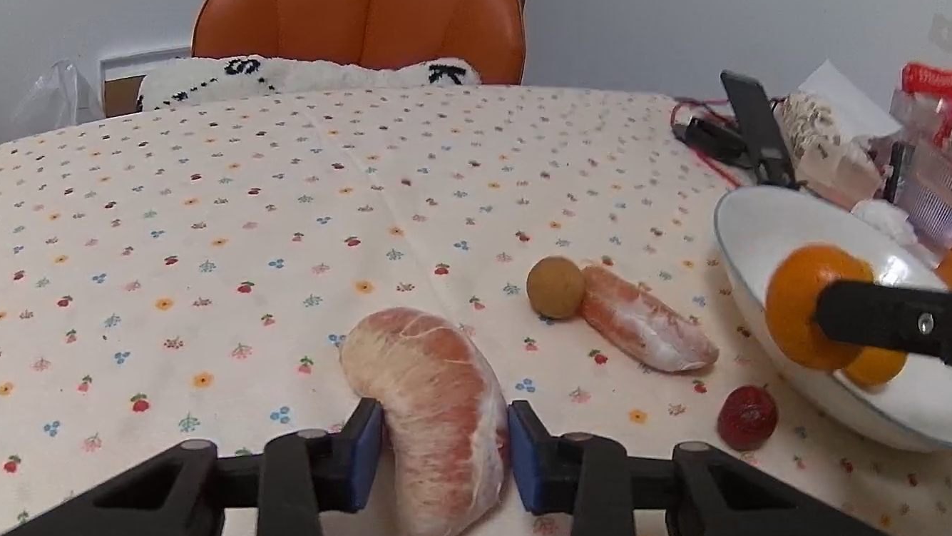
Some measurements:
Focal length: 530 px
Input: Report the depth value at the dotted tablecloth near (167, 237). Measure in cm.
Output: 24.1cm.
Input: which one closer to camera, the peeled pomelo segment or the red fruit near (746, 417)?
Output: The peeled pomelo segment is nearer the lens.
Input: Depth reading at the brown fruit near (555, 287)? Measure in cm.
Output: About 21.7cm from the camera.
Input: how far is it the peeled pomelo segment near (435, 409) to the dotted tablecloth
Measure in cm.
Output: Just about 17.7cm.
